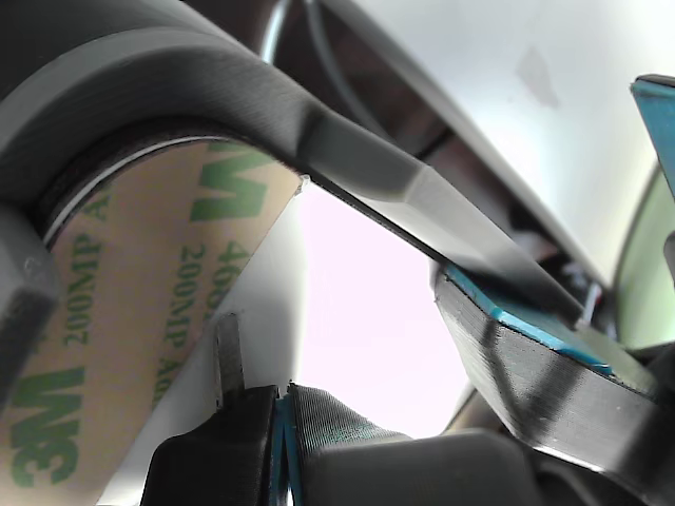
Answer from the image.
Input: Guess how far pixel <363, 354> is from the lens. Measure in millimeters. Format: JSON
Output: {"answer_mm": 148}
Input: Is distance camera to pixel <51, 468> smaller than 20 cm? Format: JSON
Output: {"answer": true}
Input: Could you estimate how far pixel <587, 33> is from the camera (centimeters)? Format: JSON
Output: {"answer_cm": 34.7}
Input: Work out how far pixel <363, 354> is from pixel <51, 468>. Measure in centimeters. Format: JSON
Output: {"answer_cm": 7.0}
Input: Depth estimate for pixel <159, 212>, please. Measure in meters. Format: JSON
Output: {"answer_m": 0.093}
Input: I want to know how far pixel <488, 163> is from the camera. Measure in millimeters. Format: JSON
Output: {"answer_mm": 354}
